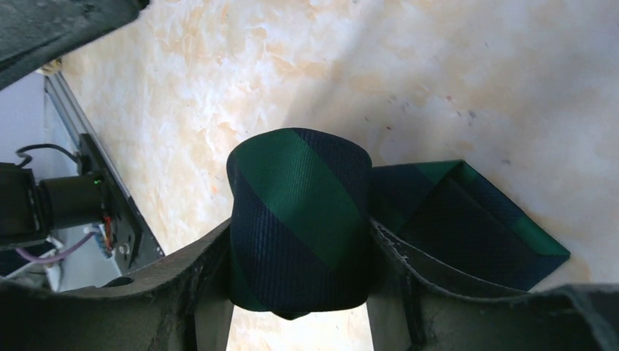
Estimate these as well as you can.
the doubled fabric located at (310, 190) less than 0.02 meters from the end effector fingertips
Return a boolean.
false
